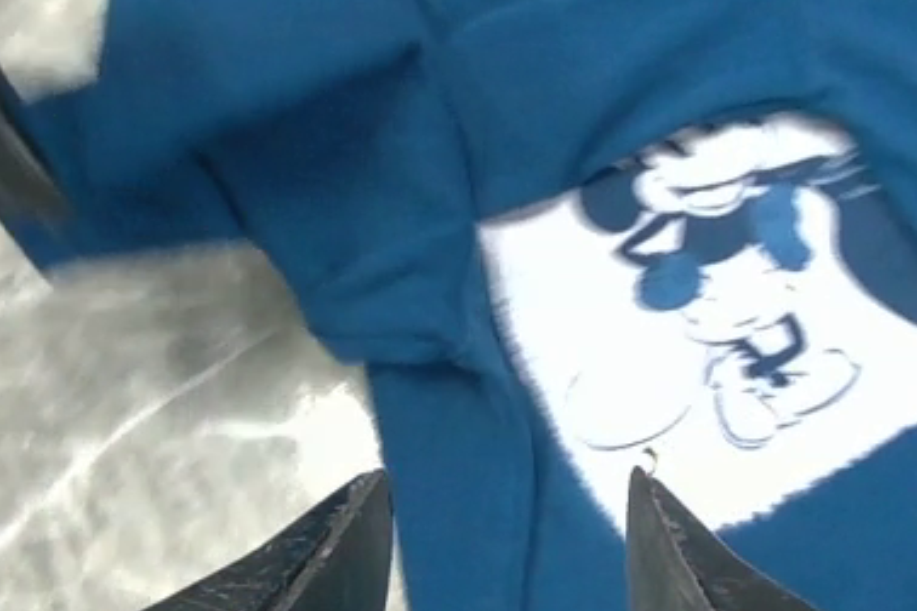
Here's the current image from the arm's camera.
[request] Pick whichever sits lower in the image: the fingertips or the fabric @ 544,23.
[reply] the fingertips
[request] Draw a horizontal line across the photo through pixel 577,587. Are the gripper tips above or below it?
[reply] above
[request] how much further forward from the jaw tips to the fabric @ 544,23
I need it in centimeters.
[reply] 23.5 cm
